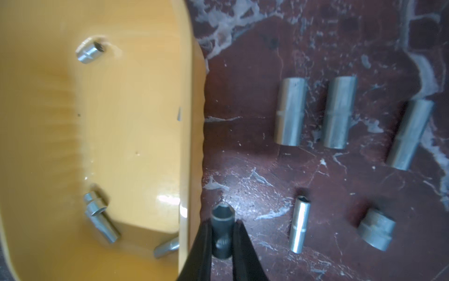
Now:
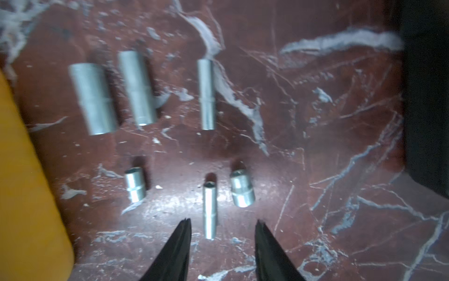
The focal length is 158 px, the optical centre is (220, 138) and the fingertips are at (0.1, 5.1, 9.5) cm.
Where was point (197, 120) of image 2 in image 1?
[377, 153]
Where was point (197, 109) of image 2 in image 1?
[382, 144]
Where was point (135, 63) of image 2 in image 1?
[352, 89]
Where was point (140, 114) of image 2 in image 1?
[335, 137]
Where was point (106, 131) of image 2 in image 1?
[293, 144]
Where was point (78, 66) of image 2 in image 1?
[296, 80]
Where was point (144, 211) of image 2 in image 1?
[280, 224]
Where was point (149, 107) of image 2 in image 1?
[345, 132]
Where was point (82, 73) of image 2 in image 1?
[298, 87]
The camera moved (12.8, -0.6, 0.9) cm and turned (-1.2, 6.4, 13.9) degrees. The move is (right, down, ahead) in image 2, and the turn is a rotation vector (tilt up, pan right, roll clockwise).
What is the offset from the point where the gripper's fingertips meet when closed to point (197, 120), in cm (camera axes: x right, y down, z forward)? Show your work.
In image 1: (377, 153)
Lens distortion: small
Corrected for the turn = (377, 153) rotated by (1.2, -6.4, -13.9) degrees = (344, 116)
Disparity in x = 344 - 197 = 147 px
Pixels from centre = 344 - 220 = 124 px
Depth = (focal length * move right - pixels from centre * move ahead) / disparity = (158 * 12.8 - 124 * 0.9) / 147 = (2022.4 - 111.6) / 147 = 1910.8 / 147 = 13.0 cm
Right of the camera = (x - centre x) * depth / focal length = (197 - 220) * 13.0 / 158 = -1.9 cm
Down from the camera = (y - centre y) * depth / focal length = (120 - 138) * 13.0 / 158 = -1.5 cm
Offset = (right, down, depth) - fingertips = (-1.9, -1.5, 13.0) - (0.1, 5.1, 9.5) = (-2.0, -6.6, 3.5) cm
Between the fingers? no
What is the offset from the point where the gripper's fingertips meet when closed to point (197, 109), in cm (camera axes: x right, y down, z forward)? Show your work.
In image 1: (382, 144)
Lens distortion: small
Corrected for the turn = (382, 144) rotated by (1.2, -6.4, -13.9) degrees = (347, 107)
Disparity in x = 347 - 197 = 150 px
Pixels from centre = 347 - 220 = 127 px
Depth = (focal length * move right - pixels from centre * move ahead) / disparity = (158 * 12.8 - 127 * 0.9) / 150 = (2022.4 - 114.3) / 150 = 1908.1 / 150 = 12.7 cm
Right of the camera = (x - centre x) * depth / focal length = (197 - 220) * 12.7 / 158 = -1.8 cm
Down from the camera = (y - centre y) * depth / focal length = (109 - 138) * 12.7 / 158 = -2.3 cm
Offset = (right, down, depth) - fingertips = (-1.8, -2.3, 12.7) - (0.1, 5.1, 9.5) = (-1.9, -7.4, 3.2) cm
Between the fingers? no
